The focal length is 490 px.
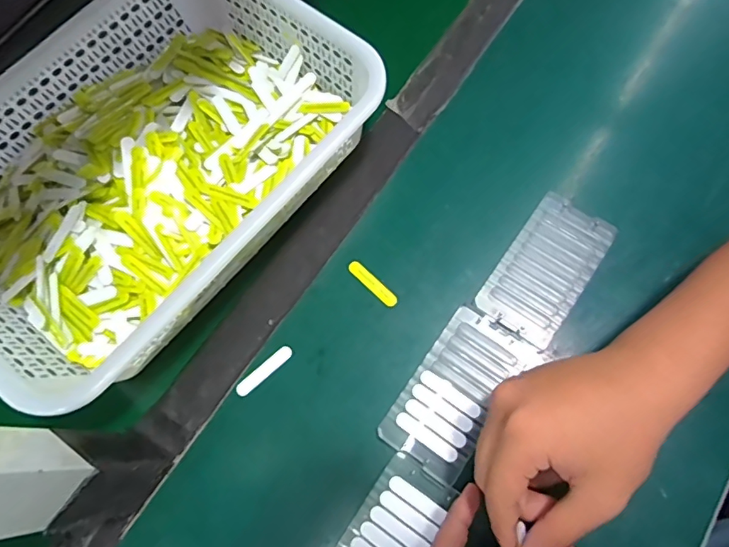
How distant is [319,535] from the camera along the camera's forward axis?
1.168ft

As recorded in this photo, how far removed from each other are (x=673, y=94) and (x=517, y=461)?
1.308ft

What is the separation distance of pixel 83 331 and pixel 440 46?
408 millimetres

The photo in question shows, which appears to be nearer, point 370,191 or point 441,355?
point 441,355

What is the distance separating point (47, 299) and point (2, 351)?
0.191 feet

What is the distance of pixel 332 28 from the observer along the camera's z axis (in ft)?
1.34

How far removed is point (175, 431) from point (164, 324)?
0.274ft

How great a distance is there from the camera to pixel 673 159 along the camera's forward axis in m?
0.44

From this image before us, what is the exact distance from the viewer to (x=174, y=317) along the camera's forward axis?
1.286 ft

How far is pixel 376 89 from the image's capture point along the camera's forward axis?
0.39 meters

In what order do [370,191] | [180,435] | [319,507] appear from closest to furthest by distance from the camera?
[319,507]
[180,435]
[370,191]

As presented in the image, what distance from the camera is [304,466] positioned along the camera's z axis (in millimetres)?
372

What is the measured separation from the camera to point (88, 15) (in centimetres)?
44.9

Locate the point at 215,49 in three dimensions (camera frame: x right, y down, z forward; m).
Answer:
(-0.142, -0.216, 0.491)

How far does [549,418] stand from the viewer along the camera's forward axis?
25.0cm

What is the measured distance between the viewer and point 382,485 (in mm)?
355

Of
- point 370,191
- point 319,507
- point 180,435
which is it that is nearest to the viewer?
point 319,507

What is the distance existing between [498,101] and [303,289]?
0.833 ft

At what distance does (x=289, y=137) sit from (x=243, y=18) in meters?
0.14

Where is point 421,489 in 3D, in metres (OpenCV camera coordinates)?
(0.041, 0.155, 0.350)

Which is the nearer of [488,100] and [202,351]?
[202,351]

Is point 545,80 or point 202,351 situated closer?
point 202,351

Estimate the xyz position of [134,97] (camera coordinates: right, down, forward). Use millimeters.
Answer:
(-202, -156, 457)
